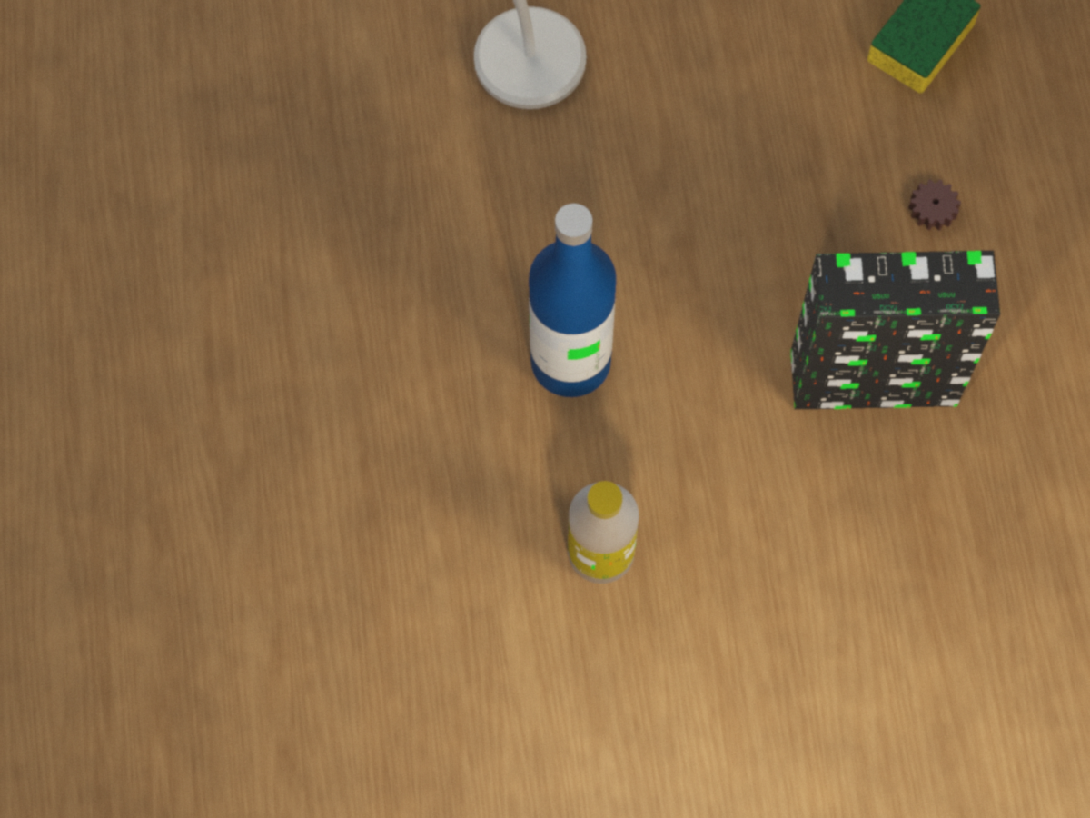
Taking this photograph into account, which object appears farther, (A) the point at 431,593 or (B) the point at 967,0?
(B) the point at 967,0

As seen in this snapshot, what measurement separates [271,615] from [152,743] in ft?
0.503

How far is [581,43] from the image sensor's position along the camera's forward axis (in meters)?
2.195

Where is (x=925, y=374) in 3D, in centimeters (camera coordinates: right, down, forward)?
(34.2, -3.1, 199.3)

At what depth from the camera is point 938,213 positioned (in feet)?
6.980

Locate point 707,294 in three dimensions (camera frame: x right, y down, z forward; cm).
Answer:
(15.5, -10.9, 211.4)

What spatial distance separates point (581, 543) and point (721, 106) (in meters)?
0.512

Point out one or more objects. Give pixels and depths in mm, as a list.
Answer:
- gear [934,204]: 2131 mm
- bottle [602,532]: 1900 mm

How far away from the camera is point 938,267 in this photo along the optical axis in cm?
188.4

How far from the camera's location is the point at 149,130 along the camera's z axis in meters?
2.179

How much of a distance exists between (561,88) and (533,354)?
29.9 centimetres

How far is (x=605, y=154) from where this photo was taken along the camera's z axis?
2.168 metres

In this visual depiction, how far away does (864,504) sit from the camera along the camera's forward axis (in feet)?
6.687

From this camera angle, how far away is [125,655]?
1.989 meters

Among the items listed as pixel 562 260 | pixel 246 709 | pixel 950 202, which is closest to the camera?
pixel 562 260

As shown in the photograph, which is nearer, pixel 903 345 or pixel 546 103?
pixel 903 345

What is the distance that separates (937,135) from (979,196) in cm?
7.6

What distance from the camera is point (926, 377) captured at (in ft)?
6.567
